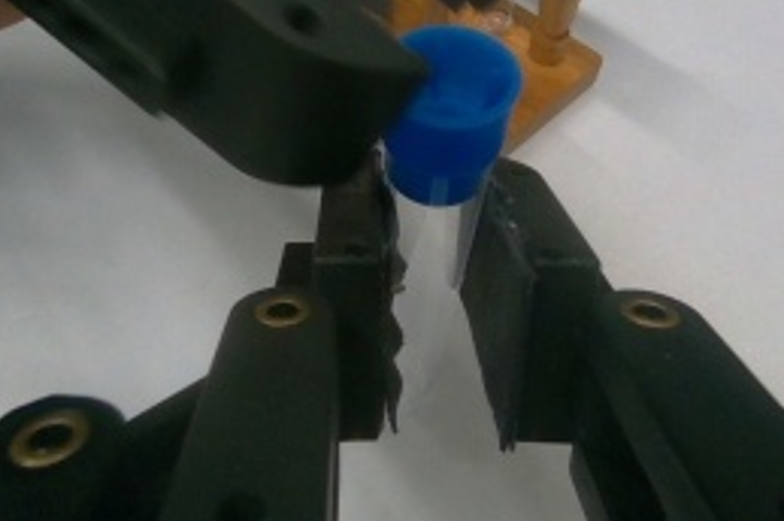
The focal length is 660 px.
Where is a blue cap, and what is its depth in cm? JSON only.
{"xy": [446, 137], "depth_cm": 6.5}
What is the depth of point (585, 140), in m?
0.260
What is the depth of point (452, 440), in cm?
19.3
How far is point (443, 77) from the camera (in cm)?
6.6
